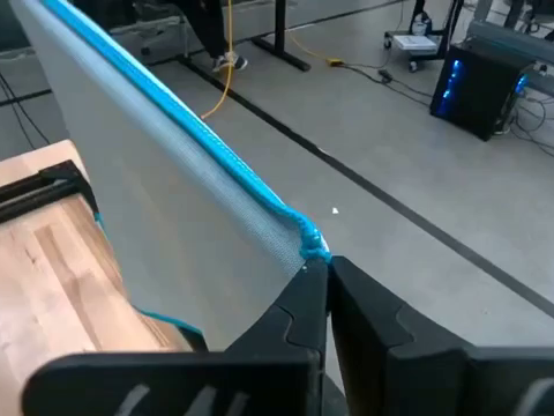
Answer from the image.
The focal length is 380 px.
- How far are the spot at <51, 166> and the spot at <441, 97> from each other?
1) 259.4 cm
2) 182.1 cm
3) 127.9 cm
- 1
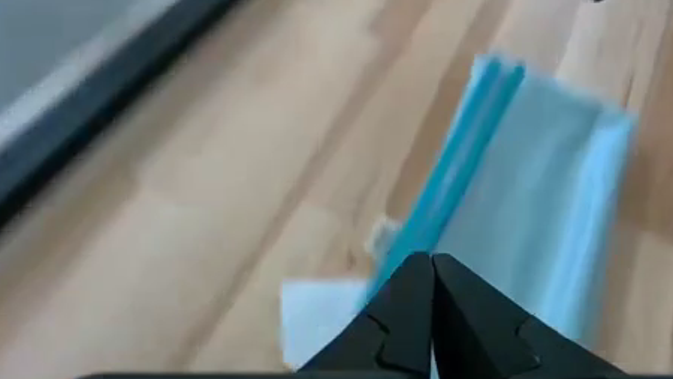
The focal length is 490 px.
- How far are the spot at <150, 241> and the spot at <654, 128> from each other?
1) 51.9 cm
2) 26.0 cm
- 2
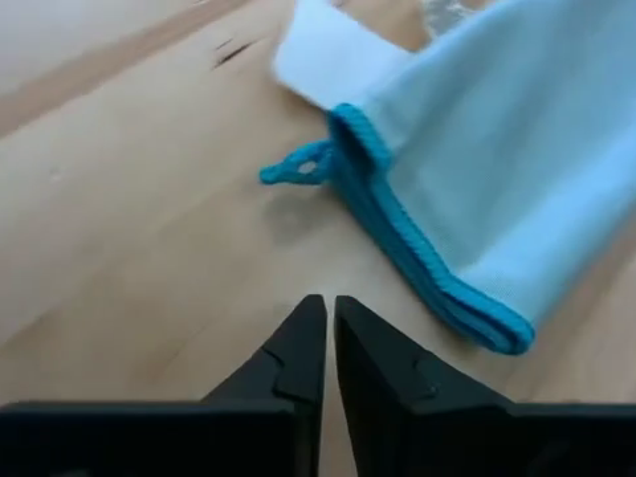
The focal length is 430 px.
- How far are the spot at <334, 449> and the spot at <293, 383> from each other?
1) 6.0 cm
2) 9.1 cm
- 1
